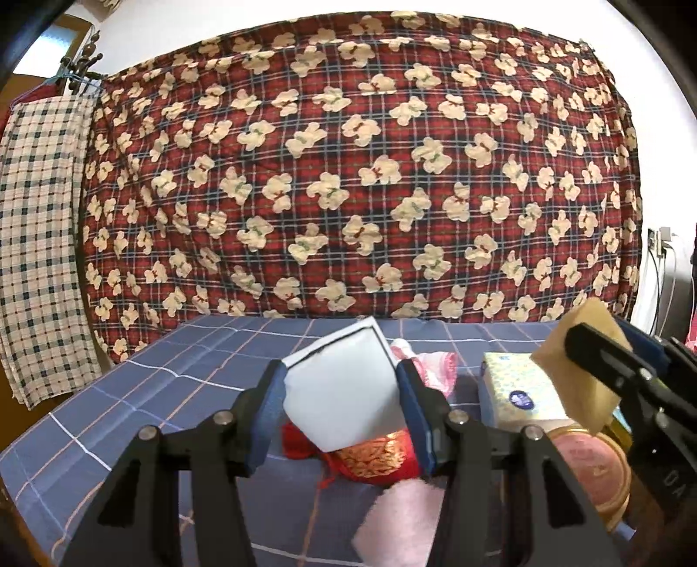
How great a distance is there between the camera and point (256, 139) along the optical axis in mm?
441

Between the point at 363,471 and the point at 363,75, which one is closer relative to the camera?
the point at 363,471

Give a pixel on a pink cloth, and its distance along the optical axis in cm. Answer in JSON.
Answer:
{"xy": [435, 371], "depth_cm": 27.2}

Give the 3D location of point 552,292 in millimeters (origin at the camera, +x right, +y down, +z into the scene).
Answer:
(504, -14, 489)

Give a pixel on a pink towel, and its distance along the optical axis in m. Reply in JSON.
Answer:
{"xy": [392, 524], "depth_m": 0.113}

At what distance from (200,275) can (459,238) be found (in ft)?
1.873

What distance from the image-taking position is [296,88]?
16.71 inches

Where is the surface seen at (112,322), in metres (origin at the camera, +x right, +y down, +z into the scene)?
(-0.692, 0.074, 0.583)

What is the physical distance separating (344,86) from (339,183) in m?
0.225

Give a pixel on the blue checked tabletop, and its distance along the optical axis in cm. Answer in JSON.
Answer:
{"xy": [174, 392], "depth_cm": 27.3}

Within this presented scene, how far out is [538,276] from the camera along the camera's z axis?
0.485 m

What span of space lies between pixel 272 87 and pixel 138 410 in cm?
62.2

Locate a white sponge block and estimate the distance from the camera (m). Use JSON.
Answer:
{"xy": [343, 384], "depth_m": 0.111}

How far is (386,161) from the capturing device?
0.436 metres

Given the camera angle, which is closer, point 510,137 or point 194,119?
point 510,137

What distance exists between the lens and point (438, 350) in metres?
0.405

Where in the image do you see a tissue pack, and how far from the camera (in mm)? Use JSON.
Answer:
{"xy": [518, 392], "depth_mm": 191}

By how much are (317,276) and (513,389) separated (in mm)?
396

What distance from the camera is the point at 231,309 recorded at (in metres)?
0.581

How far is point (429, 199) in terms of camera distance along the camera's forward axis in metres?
0.449

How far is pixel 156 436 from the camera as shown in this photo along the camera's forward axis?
0.060 meters
